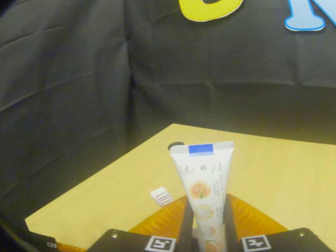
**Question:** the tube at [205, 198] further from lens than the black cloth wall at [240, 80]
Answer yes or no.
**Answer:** no

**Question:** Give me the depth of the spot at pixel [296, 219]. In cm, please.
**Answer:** 18 centimetres

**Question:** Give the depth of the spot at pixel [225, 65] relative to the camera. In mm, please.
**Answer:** 510 millimetres

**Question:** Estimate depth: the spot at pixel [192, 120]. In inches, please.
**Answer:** 29 inches

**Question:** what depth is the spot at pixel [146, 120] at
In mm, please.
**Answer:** 995 millimetres

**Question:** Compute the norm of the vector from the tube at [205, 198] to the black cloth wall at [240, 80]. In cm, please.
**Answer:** 50 centimetres

